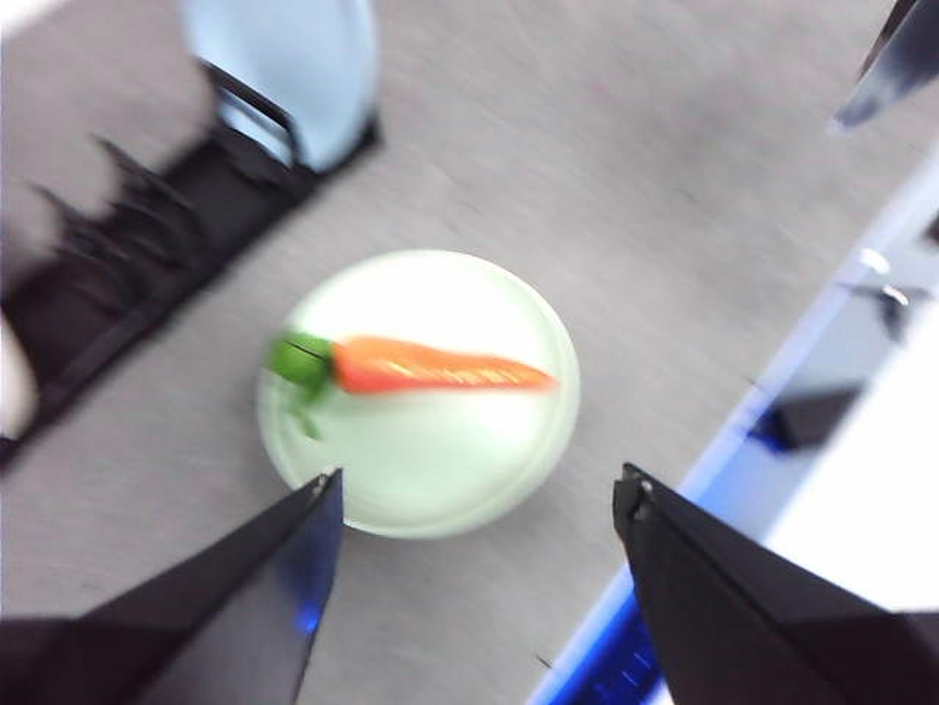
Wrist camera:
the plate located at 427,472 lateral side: left
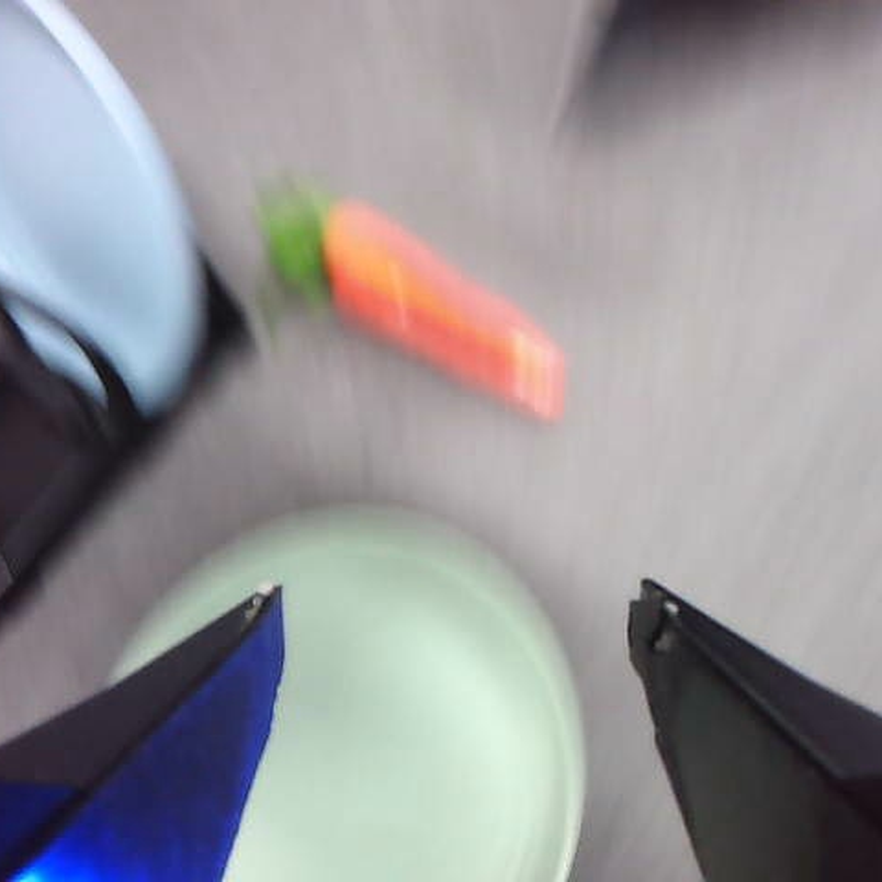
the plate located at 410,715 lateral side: left
